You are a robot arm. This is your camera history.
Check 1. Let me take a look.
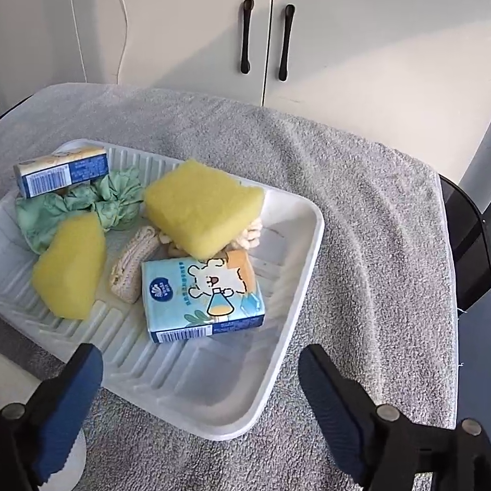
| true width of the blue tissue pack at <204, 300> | 5 cm |
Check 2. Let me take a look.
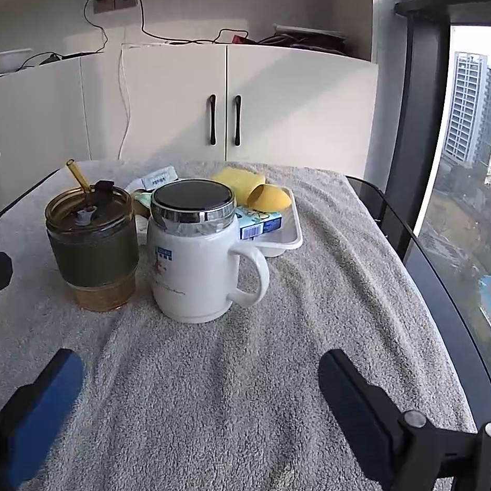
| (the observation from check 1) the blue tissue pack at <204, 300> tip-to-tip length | 7 cm |
